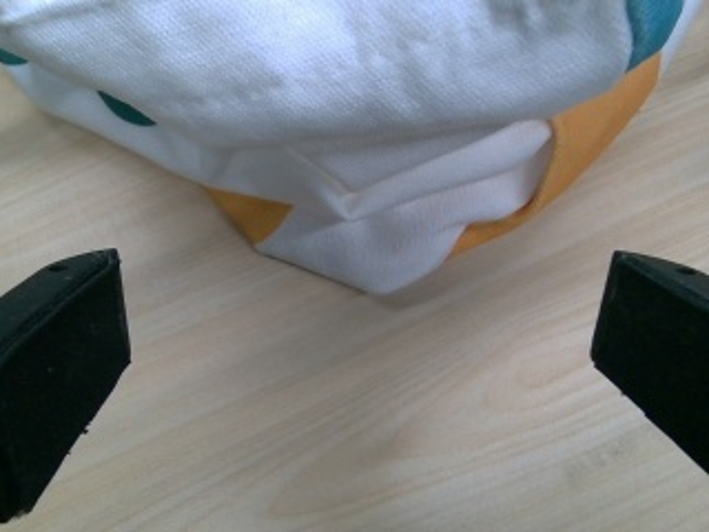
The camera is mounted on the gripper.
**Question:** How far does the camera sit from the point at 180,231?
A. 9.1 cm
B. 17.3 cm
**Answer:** B

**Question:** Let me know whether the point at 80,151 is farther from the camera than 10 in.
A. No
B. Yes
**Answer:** A

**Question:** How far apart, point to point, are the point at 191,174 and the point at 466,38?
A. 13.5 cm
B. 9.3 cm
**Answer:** B

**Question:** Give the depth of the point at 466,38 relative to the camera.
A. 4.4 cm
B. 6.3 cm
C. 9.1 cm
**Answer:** C

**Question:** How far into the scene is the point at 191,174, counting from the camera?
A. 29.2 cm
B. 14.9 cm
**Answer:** B

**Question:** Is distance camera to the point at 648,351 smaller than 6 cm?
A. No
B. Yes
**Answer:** A

